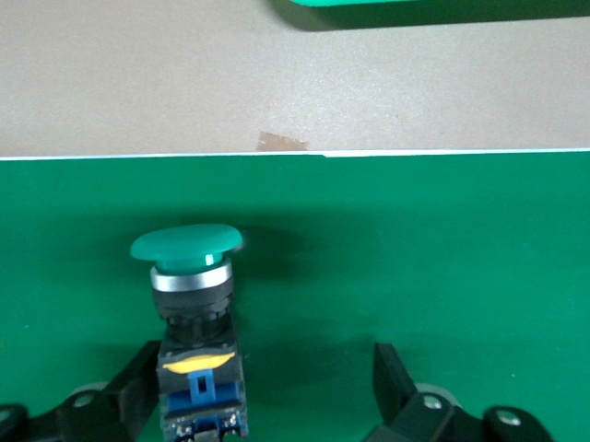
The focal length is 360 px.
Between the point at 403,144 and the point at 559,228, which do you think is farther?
the point at 403,144

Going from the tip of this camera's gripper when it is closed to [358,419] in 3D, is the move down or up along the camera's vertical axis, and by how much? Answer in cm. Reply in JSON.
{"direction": "down", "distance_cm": 2.7}

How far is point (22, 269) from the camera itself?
147 mm

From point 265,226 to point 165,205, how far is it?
0.135 feet

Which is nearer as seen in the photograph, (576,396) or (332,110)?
(576,396)

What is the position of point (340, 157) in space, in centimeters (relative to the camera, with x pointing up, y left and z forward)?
(2.6, -1.7, 14.1)

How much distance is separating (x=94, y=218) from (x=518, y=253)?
17.5 cm

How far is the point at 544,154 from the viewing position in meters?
0.14

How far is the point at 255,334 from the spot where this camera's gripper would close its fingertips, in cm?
1.9

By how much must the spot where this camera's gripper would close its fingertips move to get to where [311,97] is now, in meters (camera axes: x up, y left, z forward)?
(0.133, -0.019, 0.043)

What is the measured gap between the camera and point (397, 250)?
146mm

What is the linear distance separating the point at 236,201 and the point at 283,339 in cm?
6.2

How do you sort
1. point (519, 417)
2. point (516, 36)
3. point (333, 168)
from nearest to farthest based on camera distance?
point (519, 417) → point (333, 168) → point (516, 36)

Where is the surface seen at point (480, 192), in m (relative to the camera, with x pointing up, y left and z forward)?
(0.012, -0.074, 0.143)

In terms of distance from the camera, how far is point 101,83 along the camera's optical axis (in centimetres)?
20.6

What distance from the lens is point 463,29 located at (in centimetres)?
20.1

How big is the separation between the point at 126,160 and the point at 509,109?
208 mm

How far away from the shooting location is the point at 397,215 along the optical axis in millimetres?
144

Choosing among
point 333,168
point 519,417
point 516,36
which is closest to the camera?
point 519,417

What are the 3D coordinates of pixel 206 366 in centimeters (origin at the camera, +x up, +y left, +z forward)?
(-5.0, 3.2, 12.4)

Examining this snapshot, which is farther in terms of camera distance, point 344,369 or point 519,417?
point 344,369

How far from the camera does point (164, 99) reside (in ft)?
0.68

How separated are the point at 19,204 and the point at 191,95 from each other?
0.347 ft

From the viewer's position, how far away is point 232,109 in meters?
0.21

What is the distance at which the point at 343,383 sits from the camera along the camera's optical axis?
154mm

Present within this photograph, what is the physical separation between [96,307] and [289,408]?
0.09 meters

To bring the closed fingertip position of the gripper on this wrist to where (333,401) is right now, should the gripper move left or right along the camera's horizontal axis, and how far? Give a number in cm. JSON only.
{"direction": "right", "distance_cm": 2.6}
